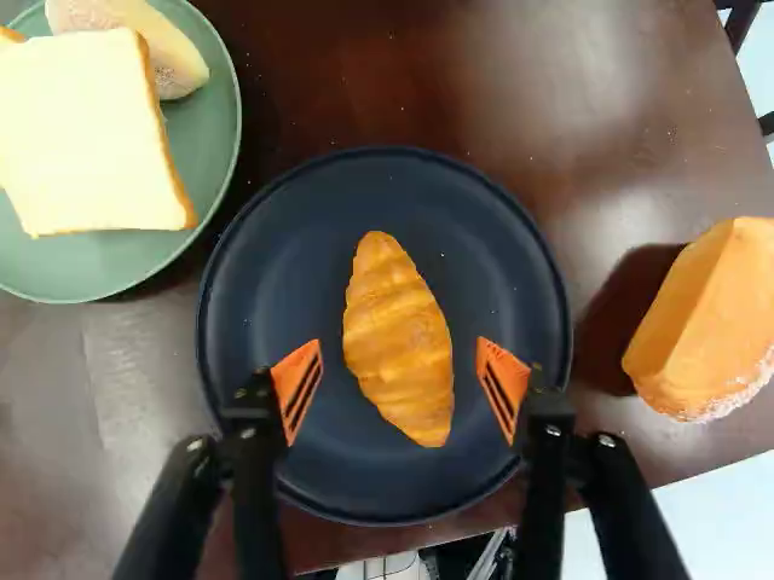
Query: Does a 4 centimeters opening suffice to grasp the croissant seen at (396, 331) across its width? Yes or no?
Result: no
Query: How long does the croissant seen at (396, 331) measure from end to end?
Result: 12.0 centimeters
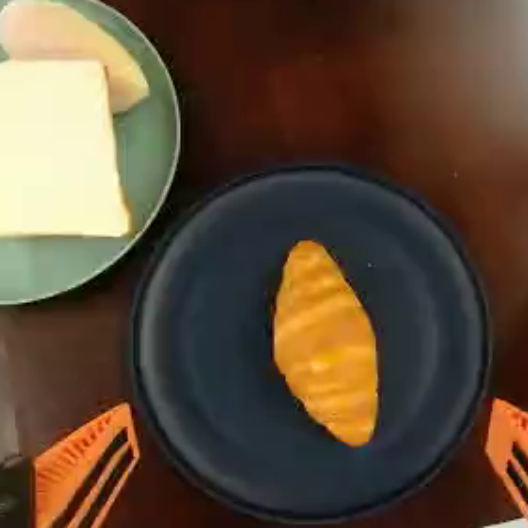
Query: Does a 63 centimeters opening suffice to grasp the black plate seen at (224, 414) across its width? Yes or no?
Result: yes
Query: How long does the golden ridged croissant seen at (324, 342) measure from end to end?
Result: 12.1 centimeters
